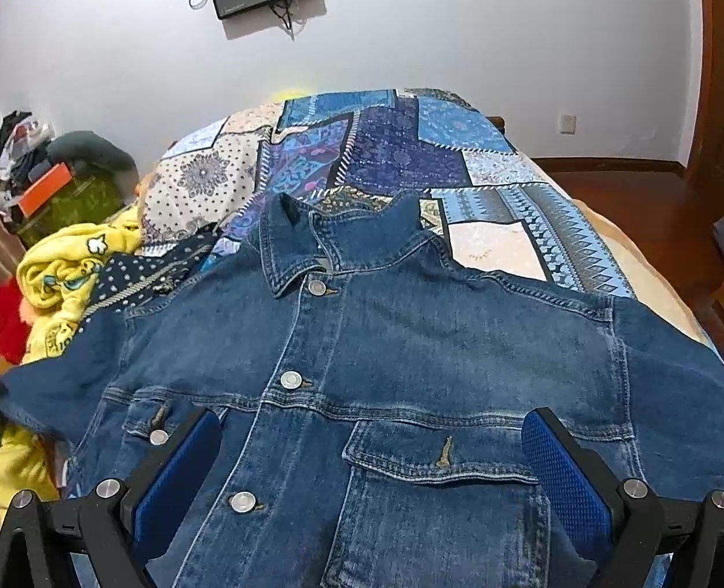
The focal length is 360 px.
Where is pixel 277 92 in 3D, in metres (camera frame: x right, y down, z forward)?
(-0.356, -0.856, 1.320)

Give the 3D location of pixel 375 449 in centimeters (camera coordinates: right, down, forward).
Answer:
(0.8, 9.9, 21.2)

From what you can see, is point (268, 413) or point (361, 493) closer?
point (361, 493)

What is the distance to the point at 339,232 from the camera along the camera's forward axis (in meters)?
0.369

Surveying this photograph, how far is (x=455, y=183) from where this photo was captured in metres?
0.536

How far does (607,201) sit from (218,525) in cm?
177.9

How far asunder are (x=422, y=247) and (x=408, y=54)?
1.302 metres

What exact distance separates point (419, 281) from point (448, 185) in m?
0.268

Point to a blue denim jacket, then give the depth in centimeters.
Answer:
(409, 369), 26.2 centimeters

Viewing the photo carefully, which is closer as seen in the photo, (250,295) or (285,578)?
(285,578)

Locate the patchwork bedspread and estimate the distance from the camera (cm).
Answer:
(392, 143), 58.5 cm

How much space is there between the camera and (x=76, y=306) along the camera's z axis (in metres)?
0.441

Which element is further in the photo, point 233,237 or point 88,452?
point 233,237

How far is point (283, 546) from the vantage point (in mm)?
157

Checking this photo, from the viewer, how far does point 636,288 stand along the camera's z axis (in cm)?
27.5

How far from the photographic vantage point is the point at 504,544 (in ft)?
0.465

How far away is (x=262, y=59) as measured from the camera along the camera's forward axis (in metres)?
1.208

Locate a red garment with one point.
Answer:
(3, 324)

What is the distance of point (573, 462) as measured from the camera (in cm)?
7.2

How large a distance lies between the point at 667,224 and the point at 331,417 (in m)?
1.719
